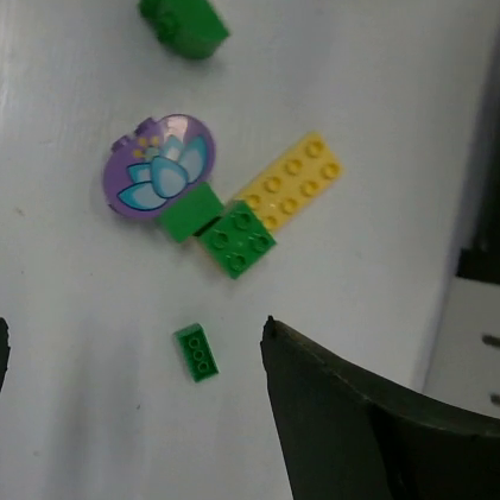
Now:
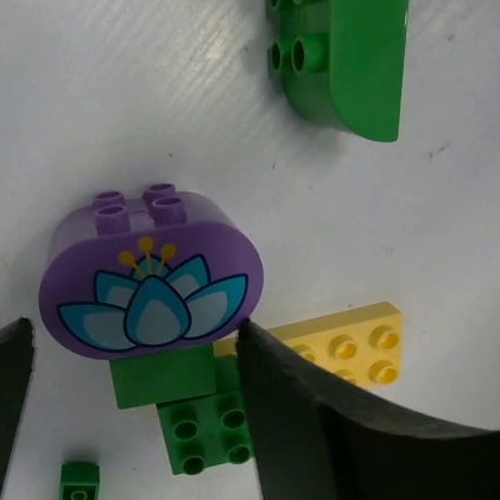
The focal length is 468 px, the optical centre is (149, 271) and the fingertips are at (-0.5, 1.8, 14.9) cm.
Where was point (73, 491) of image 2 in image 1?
[188, 339]
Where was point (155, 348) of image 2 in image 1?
[176, 196]
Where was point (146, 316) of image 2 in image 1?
[163, 180]
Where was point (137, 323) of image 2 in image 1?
[160, 186]
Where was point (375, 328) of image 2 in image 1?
[305, 145]
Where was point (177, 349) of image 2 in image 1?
[188, 192]
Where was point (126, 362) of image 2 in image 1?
[166, 212]
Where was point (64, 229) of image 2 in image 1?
[106, 167]
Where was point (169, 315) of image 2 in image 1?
[174, 174]
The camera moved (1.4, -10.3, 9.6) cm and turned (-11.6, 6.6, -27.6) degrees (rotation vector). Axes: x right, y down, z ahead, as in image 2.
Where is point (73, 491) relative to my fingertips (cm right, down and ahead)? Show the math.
In image 1: (188, 339)
Lens distortion: small
With the camera's turn undone = (188, 339) rotated by (11.6, -6.6, 27.6) degrees = (123, 245)
Disparity in y = 245 - 491 = -246 px
Pixels from centre = 245 - 271 = -26 px
Depth = (focal length * move down - pixels from centre * move ahead) / disparity = (468 * (-10.3) - (-26) * 9.6) / (-246) = (-4820.4 - (-249.6)) / (-246) = -4570.8 / (-246) = 18.6 cm
Right of the camera = (x - centre x) * depth / focal length = (73 - 149) * 18.6 / 468 = -3.0 cm
Down from the camera = (y - centre y) * depth / focal length = (491 - 271) * 18.6 / 468 = 8.7 cm
Offset = (right, down, depth) - fingertips = (-3.0, 8.7, 18.6) - (-0.5, 1.8, 14.9) = (-2.5, 6.9, 3.7) cm
Between the fingers? no
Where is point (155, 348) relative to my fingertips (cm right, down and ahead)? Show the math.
In image 1: (176, 196)
Lens distortion: small
With the camera's turn undone = (176, 196) rotated by (11.6, -6.6, 27.6) degrees = (180, 108)
Disparity in y = 108 - 348 = -240 px
Pixels from centre = 108 - 271 = -163 px
Depth = (focal length * move down - pixels from centre * move ahead) / disparity = (468 * (-10.3) - (-163) * 9.6) / (-240) = (-4820.4 - (-1564.8)) / (-240) = -3255.6 / (-240) = 13.6 cm
Right of the camera = (x - centre x) * depth / focal length = (155 - 149) * 13.6 / 468 = 0.2 cm
Down from the camera = (y - centre y) * depth / focal length = (348 - 271) * 13.6 / 468 = 2.2 cm
Offset = (right, down, depth) - fingertips = (0.2, 2.2, 13.6) - (-0.5, 1.8, 14.9) = (0.7, 0.4, -1.3) cm
Between the fingers? yes
